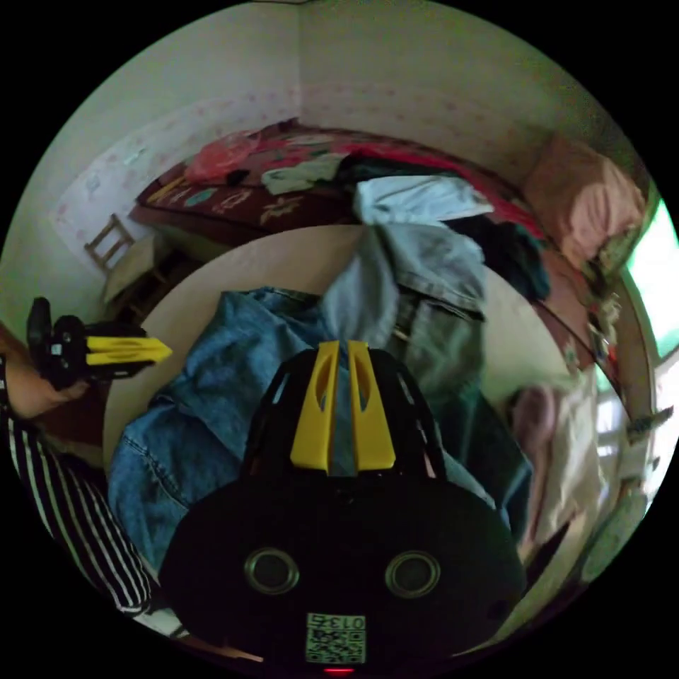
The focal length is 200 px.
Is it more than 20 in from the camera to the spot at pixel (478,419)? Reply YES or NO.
NO
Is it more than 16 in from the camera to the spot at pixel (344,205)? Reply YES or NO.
YES
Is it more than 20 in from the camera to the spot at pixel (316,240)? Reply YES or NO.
NO
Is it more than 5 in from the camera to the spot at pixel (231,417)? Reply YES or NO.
YES
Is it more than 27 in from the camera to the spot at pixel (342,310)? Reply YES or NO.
NO
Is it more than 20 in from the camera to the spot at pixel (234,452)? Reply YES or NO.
NO
